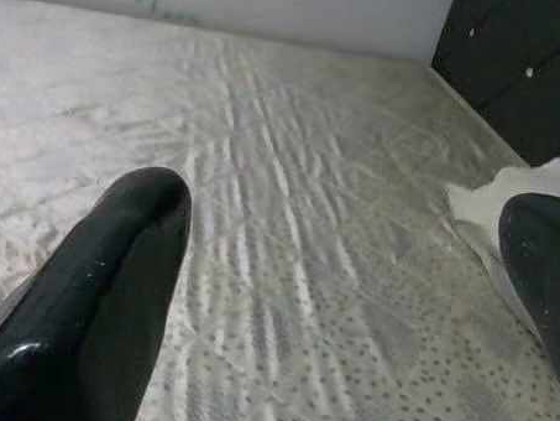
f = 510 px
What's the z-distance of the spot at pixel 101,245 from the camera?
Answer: 2.9 inches
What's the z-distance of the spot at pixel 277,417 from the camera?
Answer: 19.9 inches
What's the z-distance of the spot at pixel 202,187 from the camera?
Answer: 30.6 inches
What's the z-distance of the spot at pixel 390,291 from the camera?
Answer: 26.8 inches
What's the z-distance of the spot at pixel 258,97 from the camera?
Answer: 42.2 inches
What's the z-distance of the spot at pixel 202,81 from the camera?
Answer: 42.3 inches
